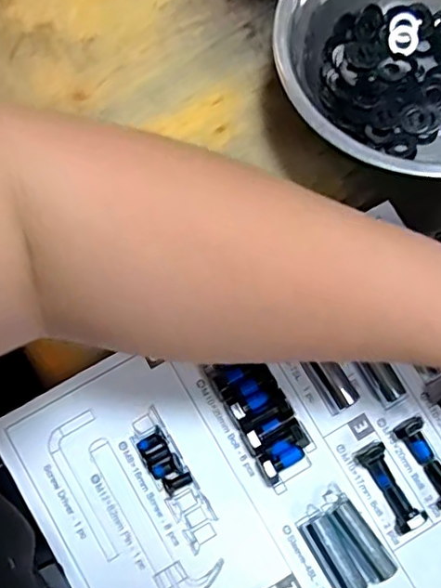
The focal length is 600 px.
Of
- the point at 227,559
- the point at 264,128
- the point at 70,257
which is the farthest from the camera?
the point at 264,128

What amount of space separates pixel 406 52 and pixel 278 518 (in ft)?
1.04

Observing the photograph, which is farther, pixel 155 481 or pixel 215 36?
pixel 215 36

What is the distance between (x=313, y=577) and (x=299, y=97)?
0.887 ft

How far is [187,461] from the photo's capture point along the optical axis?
13.71 inches

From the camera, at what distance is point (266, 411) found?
345 millimetres

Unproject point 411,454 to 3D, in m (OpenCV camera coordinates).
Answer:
(0.113, 0.095, 0.341)

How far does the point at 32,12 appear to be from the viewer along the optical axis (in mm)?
444

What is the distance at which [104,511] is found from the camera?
0.34m

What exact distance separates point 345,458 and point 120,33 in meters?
0.32

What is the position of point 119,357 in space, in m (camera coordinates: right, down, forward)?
(-0.060, 0.039, 0.366)

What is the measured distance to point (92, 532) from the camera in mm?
341

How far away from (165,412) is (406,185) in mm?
212

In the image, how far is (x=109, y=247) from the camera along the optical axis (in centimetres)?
23.7

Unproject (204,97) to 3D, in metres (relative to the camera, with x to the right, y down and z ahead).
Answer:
(-0.009, -0.129, 0.419)

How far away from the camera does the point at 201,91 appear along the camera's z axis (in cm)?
42.0

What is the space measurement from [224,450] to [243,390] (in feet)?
0.12

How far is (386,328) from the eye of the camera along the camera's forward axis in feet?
0.86

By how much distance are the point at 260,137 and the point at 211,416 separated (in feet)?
0.61

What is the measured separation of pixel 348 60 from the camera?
414 millimetres

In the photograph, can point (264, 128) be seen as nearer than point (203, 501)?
No

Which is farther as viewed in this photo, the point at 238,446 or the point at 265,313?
the point at 238,446

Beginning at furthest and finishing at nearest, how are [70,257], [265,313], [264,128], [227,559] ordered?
[264,128] > [227,559] > [265,313] > [70,257]
